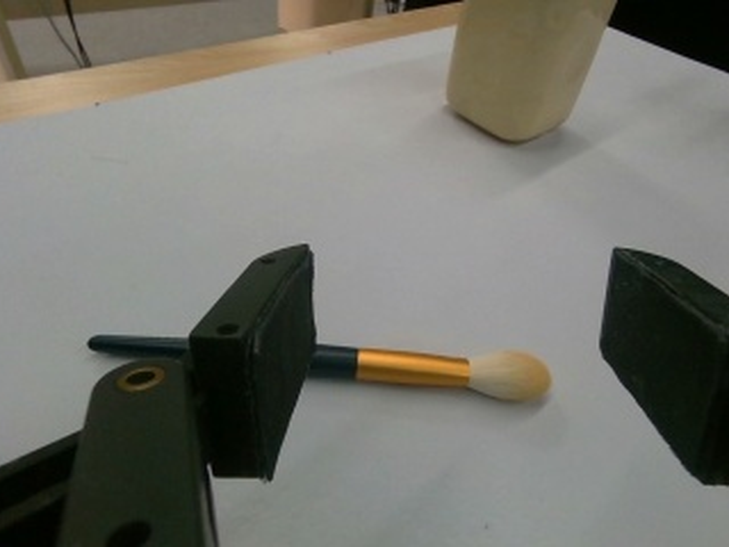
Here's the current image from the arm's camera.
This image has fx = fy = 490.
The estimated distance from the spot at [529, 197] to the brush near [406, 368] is 17.0 centimetres.
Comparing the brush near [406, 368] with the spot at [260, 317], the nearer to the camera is the spot at [260, 317].
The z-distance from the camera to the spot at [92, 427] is 6.3 centimetres.
